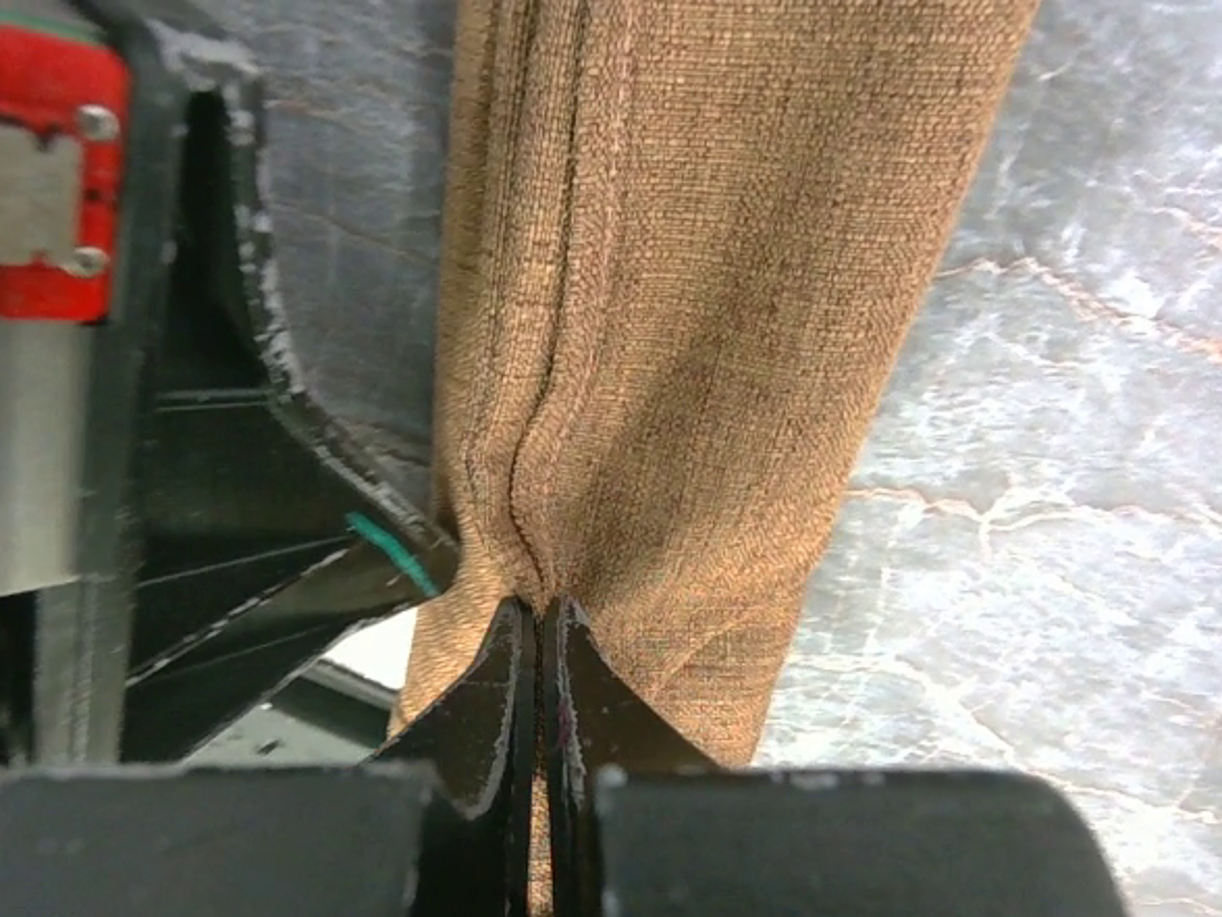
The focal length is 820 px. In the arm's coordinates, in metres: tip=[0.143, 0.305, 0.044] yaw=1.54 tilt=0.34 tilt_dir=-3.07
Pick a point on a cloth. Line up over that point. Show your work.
Cloth: at (707, 192)
Where the gripper would land: (544, 585)
Offset right in the image ≈ 0.026 m
Offset up in the image ≈ 0.071 m
Image right, in the arm's axes = (cos(yaw), sin(yaw)) = (cos(1.54), sin(1.54)) = (0.031, 1.000)
Image up, in the arm's axes = (-sin(yaw), cos(yaw)) = (-1.000, 0.031)
Move = offset right × image right + offset up × image up = 0.026 × (0.031, 1.000) + 0.071 × (-1.000, 0.031) = (-0.070, 0.028) m
Target = tip + move = (0.143, 0.305) + (-0.070, 0.028) = (0.073, 0.333) m
Distance to move = √((-0.070)² + 0.028²) = 0.075 m
Lined up before the move (within 0.02 m)? 0.075 ≥ 0.02, so no
